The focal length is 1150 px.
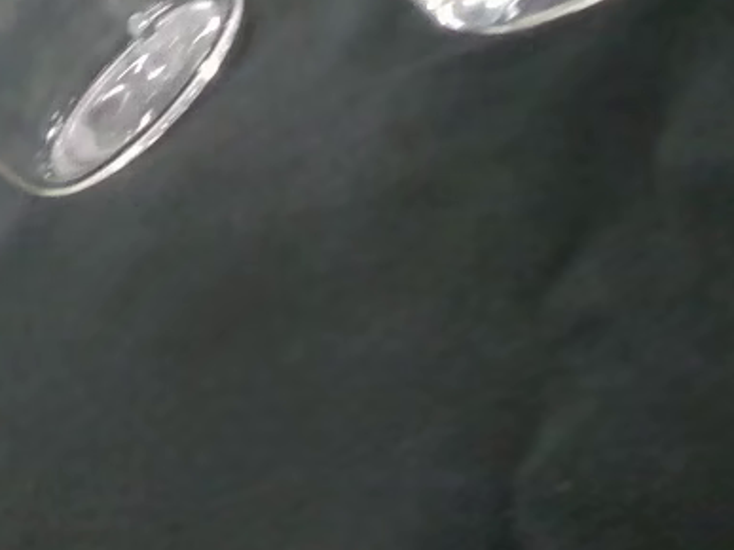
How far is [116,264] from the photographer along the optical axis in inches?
7.60

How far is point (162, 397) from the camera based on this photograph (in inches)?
6.17

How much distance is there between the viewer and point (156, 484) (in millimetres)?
145

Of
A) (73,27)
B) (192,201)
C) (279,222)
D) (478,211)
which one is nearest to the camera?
(478,211)

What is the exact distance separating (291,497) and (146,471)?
29 mm

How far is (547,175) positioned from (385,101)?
42mm

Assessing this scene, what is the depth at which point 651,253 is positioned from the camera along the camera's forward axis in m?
0.113

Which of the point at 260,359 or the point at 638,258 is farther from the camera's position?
the point at 260,359

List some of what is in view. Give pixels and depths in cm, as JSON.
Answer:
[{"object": "spare", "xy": [82, 36], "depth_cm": 21.9}]

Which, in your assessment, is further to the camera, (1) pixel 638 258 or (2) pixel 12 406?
(2) pixel 12 406

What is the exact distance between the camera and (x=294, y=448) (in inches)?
5.16

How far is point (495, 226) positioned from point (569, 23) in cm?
3.3

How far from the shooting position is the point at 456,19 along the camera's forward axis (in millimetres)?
160

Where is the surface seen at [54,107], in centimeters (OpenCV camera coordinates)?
(-6.0, -3.2, 22.1)

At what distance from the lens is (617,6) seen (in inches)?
5.62

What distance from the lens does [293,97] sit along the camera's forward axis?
0.189 metres

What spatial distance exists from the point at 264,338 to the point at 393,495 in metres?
0.039

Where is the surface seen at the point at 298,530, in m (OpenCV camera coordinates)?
(-0.007, 0.027, 0.122)
